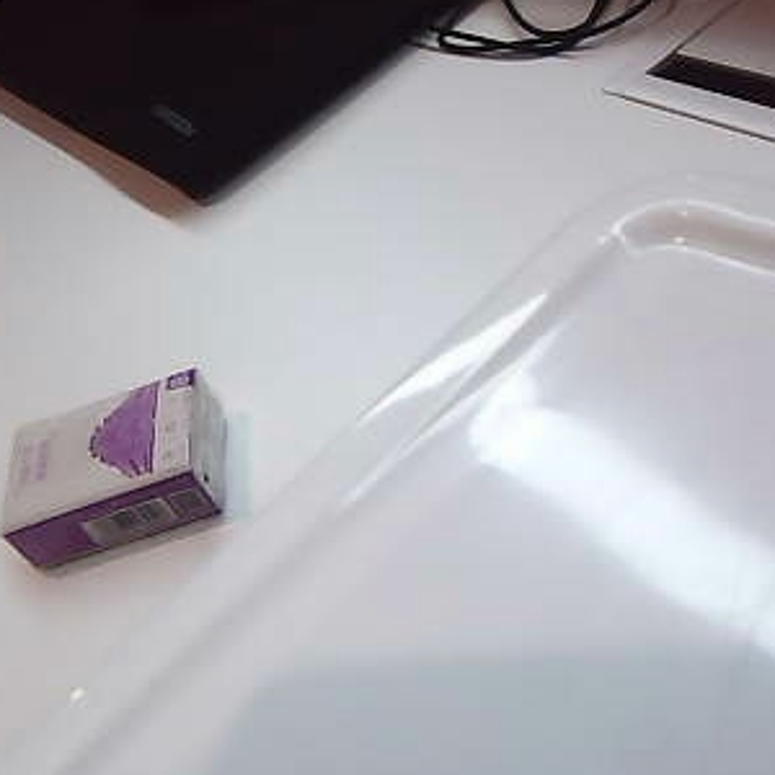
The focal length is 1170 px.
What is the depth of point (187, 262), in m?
0.511
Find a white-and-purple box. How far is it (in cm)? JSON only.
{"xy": [120, 471], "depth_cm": 39.2}
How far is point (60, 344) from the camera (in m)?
0.510
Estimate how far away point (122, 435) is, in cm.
40.3
